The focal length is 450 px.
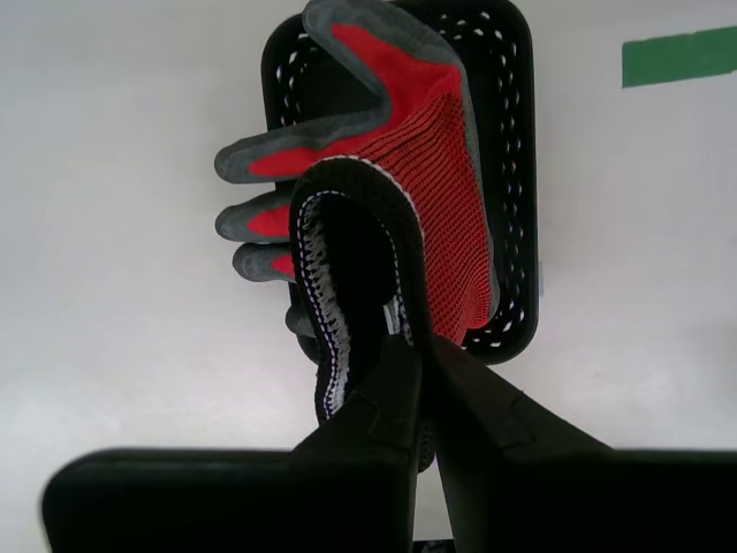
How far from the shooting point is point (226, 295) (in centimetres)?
29.7

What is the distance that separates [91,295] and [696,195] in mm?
388

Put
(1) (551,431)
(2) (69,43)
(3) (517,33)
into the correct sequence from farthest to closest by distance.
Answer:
(2) (69,43)
(3) (517,33)
(1) (551,431)

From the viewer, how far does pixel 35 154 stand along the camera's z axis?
0.291m

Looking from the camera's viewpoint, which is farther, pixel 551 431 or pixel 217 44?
pixel 217 44

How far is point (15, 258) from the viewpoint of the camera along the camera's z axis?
30.6 centimetres

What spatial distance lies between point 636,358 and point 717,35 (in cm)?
18.8

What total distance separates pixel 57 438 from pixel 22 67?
25.5cm

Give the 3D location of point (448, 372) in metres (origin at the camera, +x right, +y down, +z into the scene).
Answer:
(0.014, 0.017, 0.081)

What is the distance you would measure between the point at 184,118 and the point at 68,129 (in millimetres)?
79

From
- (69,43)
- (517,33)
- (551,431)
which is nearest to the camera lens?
(551,431)

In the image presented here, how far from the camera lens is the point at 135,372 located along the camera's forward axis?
31.2cm

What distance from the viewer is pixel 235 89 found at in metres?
0.272

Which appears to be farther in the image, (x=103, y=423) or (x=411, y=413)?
(x=103, y=423)

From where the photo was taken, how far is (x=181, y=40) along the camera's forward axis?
0.269 m

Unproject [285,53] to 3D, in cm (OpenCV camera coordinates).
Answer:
(-4.3, -11.2, 22.3)

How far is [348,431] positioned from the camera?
0.197ft

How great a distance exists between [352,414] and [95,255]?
0.300 m

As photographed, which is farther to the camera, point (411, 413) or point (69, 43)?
point (69, 43)

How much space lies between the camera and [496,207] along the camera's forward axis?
0.847 feet

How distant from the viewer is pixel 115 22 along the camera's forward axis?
0.271 meters

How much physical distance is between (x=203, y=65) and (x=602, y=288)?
280mm

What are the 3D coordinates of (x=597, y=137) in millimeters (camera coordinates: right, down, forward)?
(131, -81, 258)
